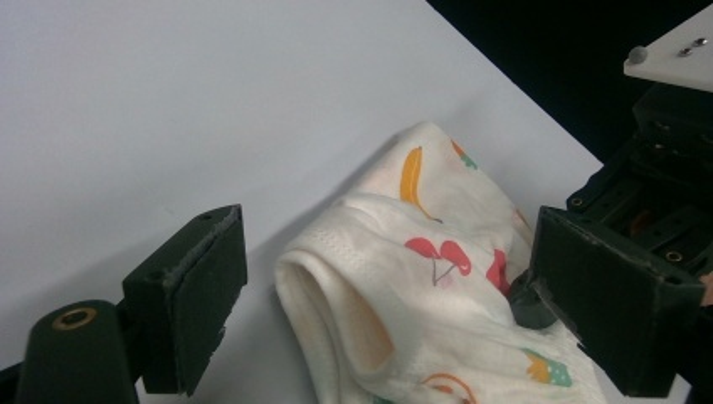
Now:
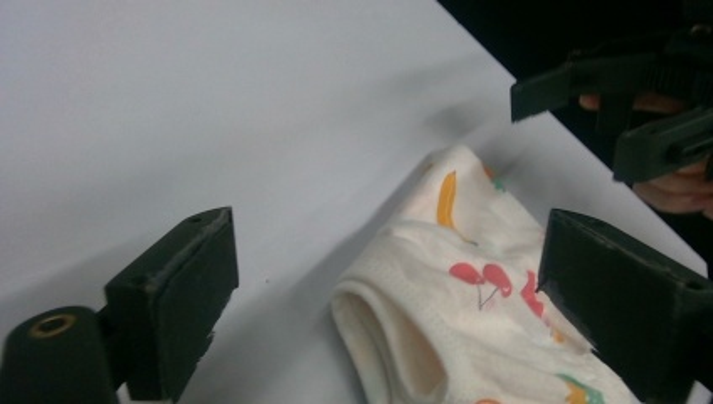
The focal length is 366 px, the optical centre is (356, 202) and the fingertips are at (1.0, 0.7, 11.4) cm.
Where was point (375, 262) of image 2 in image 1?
[322, 232]
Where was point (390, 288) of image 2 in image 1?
[337, 258]
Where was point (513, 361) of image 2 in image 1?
[470, 334]
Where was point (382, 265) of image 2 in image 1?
[329, 234]
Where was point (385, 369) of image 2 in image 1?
[335, 346]
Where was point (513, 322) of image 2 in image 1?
[473, 299]
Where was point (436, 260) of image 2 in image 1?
[390, 232]
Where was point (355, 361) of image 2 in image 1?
[299, 338]
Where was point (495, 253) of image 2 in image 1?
[460, 230]
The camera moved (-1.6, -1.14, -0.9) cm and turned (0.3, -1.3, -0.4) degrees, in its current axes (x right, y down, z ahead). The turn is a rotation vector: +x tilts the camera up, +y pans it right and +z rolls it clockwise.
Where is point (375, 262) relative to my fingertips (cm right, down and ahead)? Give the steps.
In image 1: (322, 232)
Lens distortion: small
With the camera's turn undone = (322, 232) rotated by (-0.3, 1.3, 0.4) degrees = (330, 234)
Parallax in x = 330 - 375 = -45 px
Pixels from centre = 330 - 356 = -26 px
Depth = (focal length * move right - pixels from centre * move ahead) / parallax = (366 * (-1.6) - (-26) * (-0.9)) / (-45) = (-585.6 - 23.4) / (-45) = -609 / (-45) = 13.5 cm
Right of the camera = (x - centre x) * depth / focal length = (375 - 356) * 13.5 / 366 = 0.7 cm
Down from the camera = (y - centre y) * depth / focal length = (262 - 202) * 13.5 / 366 = 2.2 cm
Offset = (right, down, depth) - fingertips = (0.7, 2.2, 13.5) - (1.0, 0.7, 11.4) = (-0.3, 1.5, 2.1) cm
Between the fingers? no
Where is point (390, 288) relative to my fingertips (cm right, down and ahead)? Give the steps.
In image 1: (337, 258)
Lens distortion: small
With the camera's turn undone = (337, 258) rotated by (-0.3, 1.3, 0.4) degrees = (345, 260)
Parallax in x = 345 - 390 = -45 px
Pixels from centre = 345 - 356 = -11 px
Depth = (focal length * move right - pixels from centre * move ahead) / parallax = (366 * (-1.6) - (-11) * (-0.9)) / (-45) = (-585.6 - 9.9) / (-45) = -595.5 / (-45) = 13.2 cm
Right of the camera = (x - centre x) * depth / focal length = (390 - 356) * 13.2 / 366 = 1.2 cm
Down from the camera = (y - centre y) * depth / focal length = (288 - 202) * 13.2 / 366 = 3.1 cm
Offset = (right, down, depth) - fingertips = (1.2, 3.1, 13.2) - (1.0, 0.7, 11.4) = (0.2, 2.4, 1.8) cm
Between the fingers? no
